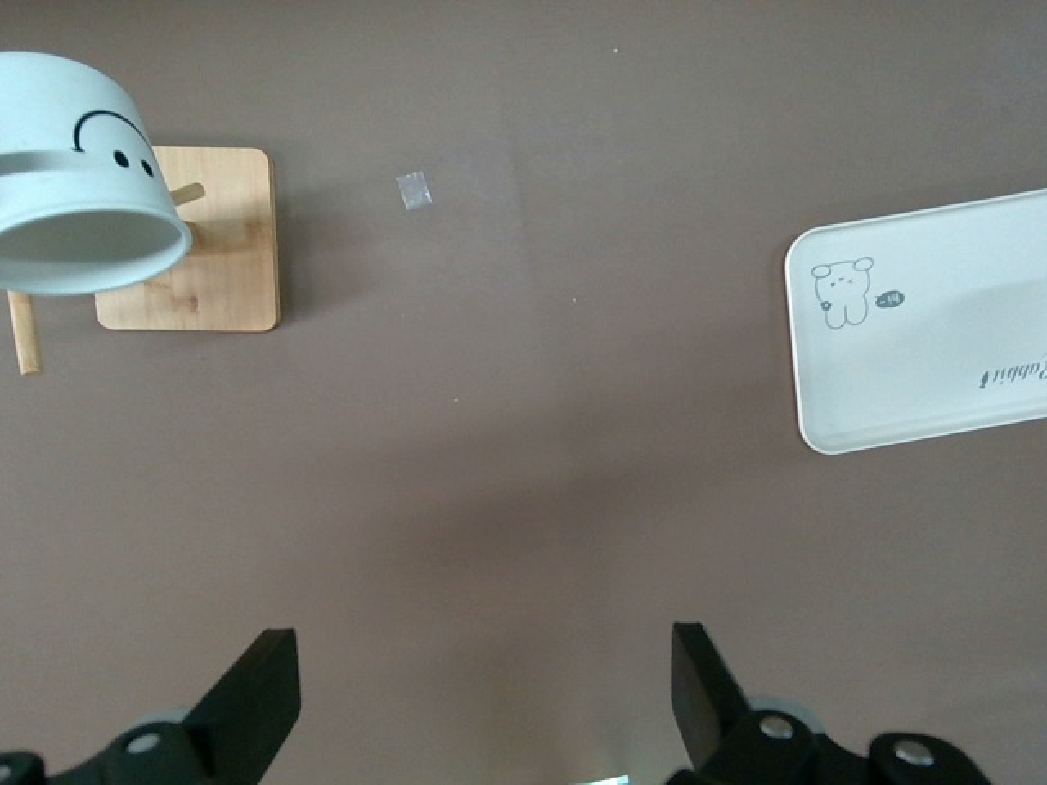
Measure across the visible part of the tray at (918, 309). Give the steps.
True size ≈ 22.1 cm
Edges: (906, 212), (943, 433)
Size in pixels = √((943 − 906)² + (433 − 212)²) = 224 px
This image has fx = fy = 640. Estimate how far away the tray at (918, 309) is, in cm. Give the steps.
Distance = focal length × true size ÷ size in pixels = 640 × 22.1 ÷ 224 = 63.1 cm
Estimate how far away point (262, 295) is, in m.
0.569
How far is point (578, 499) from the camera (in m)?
0.626
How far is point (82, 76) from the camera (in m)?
0.307
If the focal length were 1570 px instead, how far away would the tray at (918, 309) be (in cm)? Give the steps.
Distance = focal length × true size ÷ size in pixels = 1570 × 22.1 ÷ 224 = 154.9 cm
